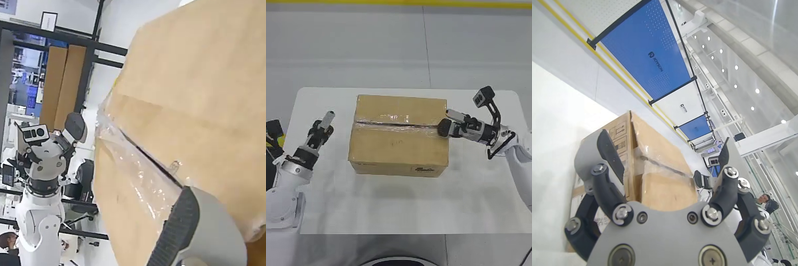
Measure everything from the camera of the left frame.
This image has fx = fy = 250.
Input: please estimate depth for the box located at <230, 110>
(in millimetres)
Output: 150 millimetres from the camera.
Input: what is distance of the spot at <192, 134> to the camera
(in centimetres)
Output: The camera is 17.5 centimetres from the spot at <192, 134>.
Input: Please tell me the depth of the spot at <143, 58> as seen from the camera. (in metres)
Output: It's roughly 0.304 metres from the lens.
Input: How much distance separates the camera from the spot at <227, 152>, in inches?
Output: Roughly 5.6 inches.
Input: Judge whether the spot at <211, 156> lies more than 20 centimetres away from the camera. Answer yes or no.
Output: No
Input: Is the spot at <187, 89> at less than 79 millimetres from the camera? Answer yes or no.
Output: No
